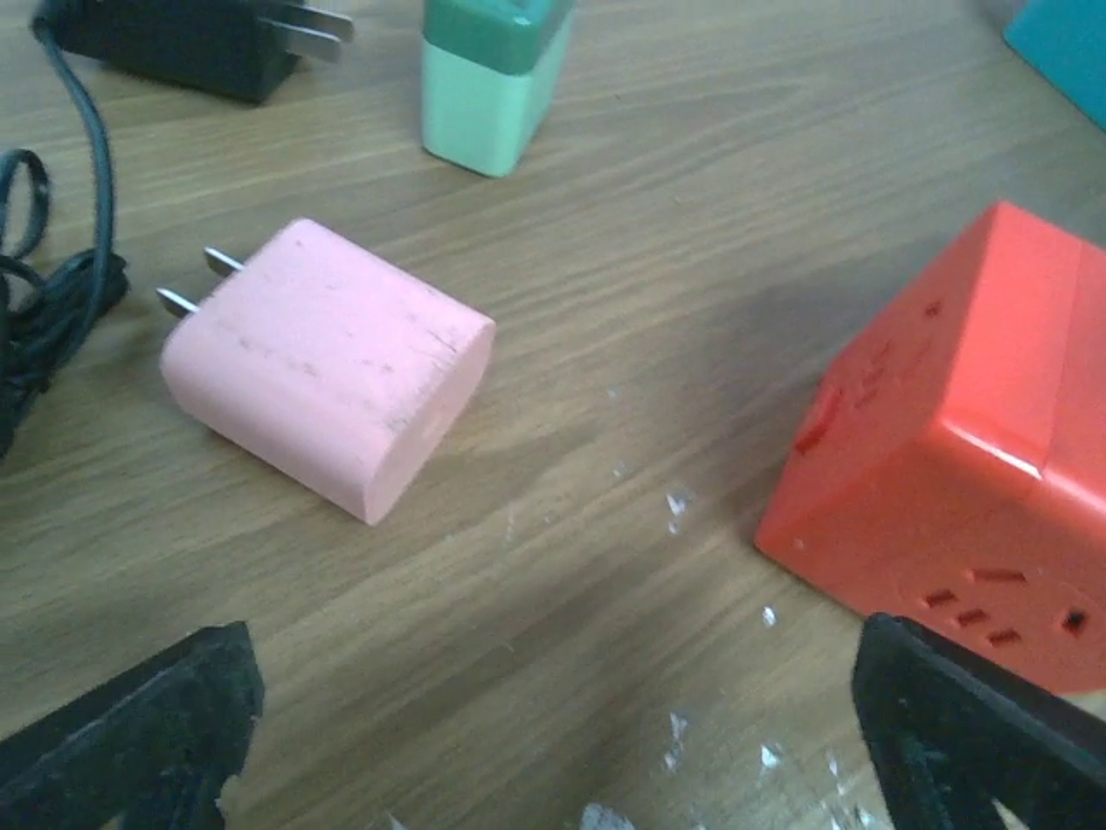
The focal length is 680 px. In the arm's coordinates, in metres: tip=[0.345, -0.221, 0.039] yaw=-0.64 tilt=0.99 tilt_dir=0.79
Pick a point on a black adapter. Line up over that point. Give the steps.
Black adapter: pixel (220, 47)
Where the gripper would land: (522, 696)
Gap right in the picture ≈ -0.076 m
Gap up in the picture ≈ 0.138 m
Picture right, in the arm's axes = (cos(yaw), sin(yaw)) = (cos(-0.64), sin(-0.64)) = (0.802, -0.597)
Picture up, in the arm's axes = (-sin(yaw), cos(yaw)) = (0.597, 0.802)
Move = gap right × picture right + gap up × picture up = -0.076 × (0.802, -0.597) + 0.138 × (0.597, 0.802) = (0.021, 0.156) m
New position = tip + move = (0.345, -0.221) + (0.021, 0.156) = (0.366, -0.065) m
Length of the move = √(0.021² + 0.156²) = 0.157 m
Already lined up (within 0.02 m)? 0.157 ≥ 0.02, so no
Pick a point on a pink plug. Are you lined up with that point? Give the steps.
Pink plug: pixel (324, 358)
Where the gripper would land: (522, 696)
Gap right in the picture ≈ -0.038 m
Gap up in the picture ≈ 0.048 m
Picture right, in the arm's axes = (cos(yaw), sin(yaw)) = (cos(-0.64), sin(-0.64)) = (0.802, -0.597)
Picture up, in the arm's axes = (-sin(yaw), cos(yaw)) = (0.597, 0.802)
Move = gap right × picture right + gap up × picture up = -0.038 × (0.802, -0.597) + 0.048 × (0.597, 0.802) = (-0.002, 0.061) m
New position = tip + move = (0.345, -0.221) + (-0.002, 0.061) = (0.343, -0.160) m
Length of the move = √((-0.002)² + 0.061²) = 0.061 m
Lined up (within 0.02 m)? 0.061 ≥ 0.02, so no
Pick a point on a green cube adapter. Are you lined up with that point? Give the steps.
Green cube adapter: pixel (493, 52)
Where the gripper would land: (522, 696)
Gap right in the picture ≈ -0.014 m
Gap up in the picture ≈ 0.124 m
Picture right, in the arm's axes = (cos(yaw), sin(yaw)) = (cos(-0.64), sin(-0.64)) = (0.802, -0.597)
Picture up, in the arm's axes = (-sin(yaw), cos(yaw)) = (0.597, 0.802)
Move = gap right × picture right + gap up × picture up = -0.014 × (0.802, -0.597) + 0.124 × (0.597, 0.802) = (0.063, 0.108) m
New position = tip + move = (0.345, -0.221) + (0.063, 0.108) = (0.408, -0.113) m
Length of the move = √(0.063² + 0.108²) = 0.125 m
Lined up (within 0.02 m)? 0.125 ≥ 0.02, so no
